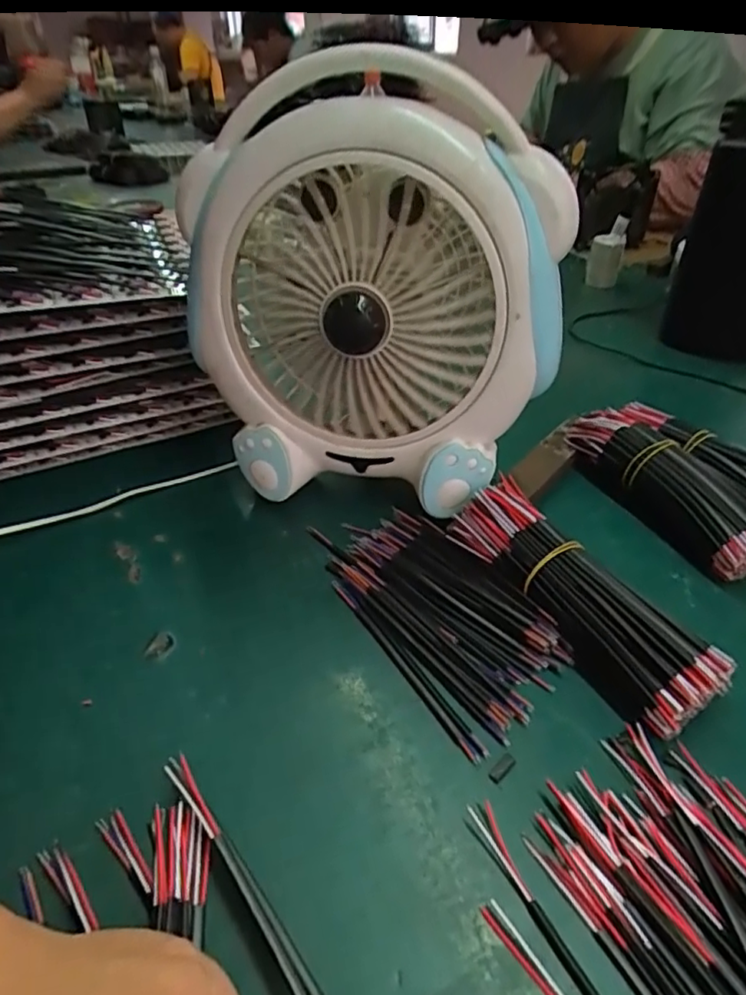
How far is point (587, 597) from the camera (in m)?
0.339
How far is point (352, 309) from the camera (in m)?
0.351
